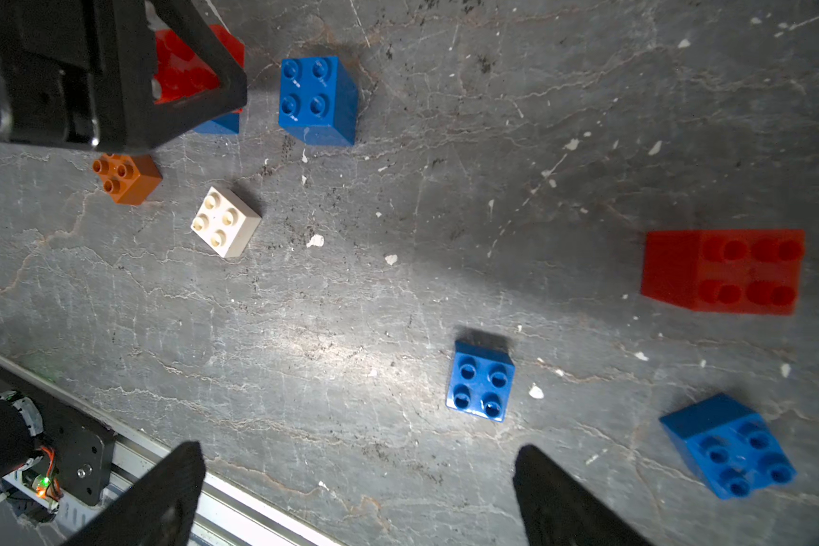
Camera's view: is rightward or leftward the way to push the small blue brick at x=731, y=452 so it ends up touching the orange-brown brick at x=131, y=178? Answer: leftward
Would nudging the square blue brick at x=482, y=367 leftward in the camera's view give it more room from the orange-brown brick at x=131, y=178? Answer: no
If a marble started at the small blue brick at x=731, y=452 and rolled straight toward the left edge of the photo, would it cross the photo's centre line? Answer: yes
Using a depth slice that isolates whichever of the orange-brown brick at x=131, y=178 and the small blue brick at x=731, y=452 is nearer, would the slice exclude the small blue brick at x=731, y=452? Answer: no
